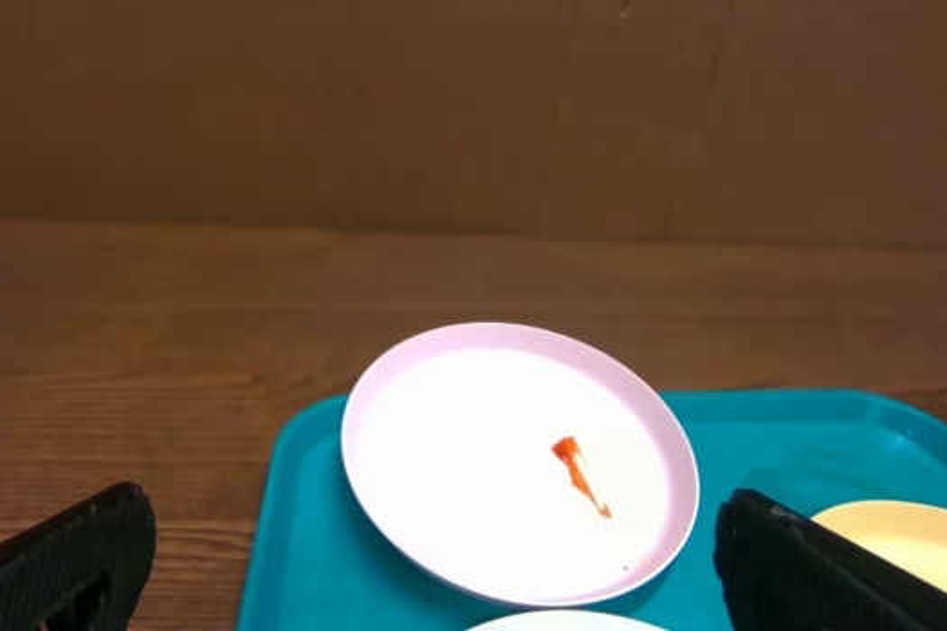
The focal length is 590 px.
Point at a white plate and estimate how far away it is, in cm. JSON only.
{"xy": [469, 431], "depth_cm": 33.6}
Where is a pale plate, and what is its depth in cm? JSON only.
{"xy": [920, 545], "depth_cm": 29.2}
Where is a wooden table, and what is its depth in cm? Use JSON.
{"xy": [71, 343], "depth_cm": 40.9}
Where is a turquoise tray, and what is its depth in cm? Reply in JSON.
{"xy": [794, 455], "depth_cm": 35.2}
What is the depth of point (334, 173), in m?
0.581
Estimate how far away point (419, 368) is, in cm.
36.0
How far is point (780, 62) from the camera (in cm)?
55.0
